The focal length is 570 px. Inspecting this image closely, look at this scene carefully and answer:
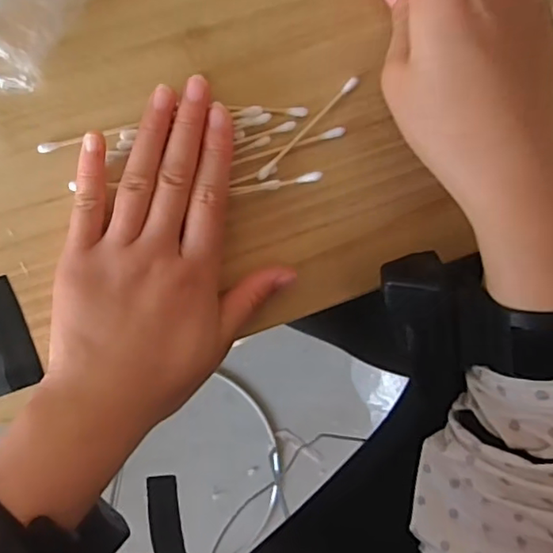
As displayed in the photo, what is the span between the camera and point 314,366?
2.801ft

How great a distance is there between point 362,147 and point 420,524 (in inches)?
7.76

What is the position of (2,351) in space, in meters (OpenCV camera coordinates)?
(-0.144, 0.039, 0.284)

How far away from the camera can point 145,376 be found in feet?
0.86

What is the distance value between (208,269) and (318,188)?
0.07m

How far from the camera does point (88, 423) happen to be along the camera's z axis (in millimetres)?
250

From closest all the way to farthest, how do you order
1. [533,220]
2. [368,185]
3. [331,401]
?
[533,220] < [368,185] < [331,401]

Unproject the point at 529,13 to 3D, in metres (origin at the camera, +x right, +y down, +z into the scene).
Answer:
(0.098, -0.104, 0.233)

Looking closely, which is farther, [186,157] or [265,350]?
[265,350]

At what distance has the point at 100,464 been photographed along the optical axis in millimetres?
251

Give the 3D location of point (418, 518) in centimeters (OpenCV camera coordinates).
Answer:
(7.2, 12.5, 31.7)

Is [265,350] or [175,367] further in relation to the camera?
[265,350]

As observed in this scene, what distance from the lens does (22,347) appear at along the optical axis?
28.5 cm

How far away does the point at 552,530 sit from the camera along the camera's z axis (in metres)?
0.27

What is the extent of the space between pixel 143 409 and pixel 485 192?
0.18 m

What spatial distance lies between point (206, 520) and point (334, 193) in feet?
2.38

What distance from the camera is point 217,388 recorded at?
87.1 cm

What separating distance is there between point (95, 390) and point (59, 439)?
0.03 meters

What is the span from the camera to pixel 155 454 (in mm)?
870

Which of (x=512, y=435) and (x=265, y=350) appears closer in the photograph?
(x=512, y=435)

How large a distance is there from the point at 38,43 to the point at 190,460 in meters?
0.74

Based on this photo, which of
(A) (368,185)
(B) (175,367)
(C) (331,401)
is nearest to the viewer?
(B) (175,367)

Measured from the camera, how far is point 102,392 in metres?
0.25
